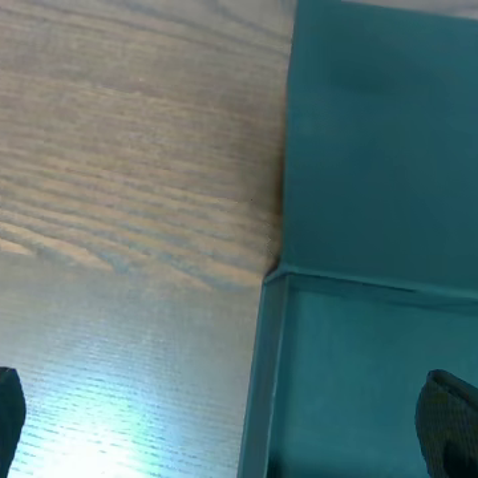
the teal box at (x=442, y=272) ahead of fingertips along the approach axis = 14.6 cm
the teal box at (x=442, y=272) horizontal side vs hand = Right
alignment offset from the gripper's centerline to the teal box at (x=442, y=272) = Right by 13.2 cm / down by 5.6 cm
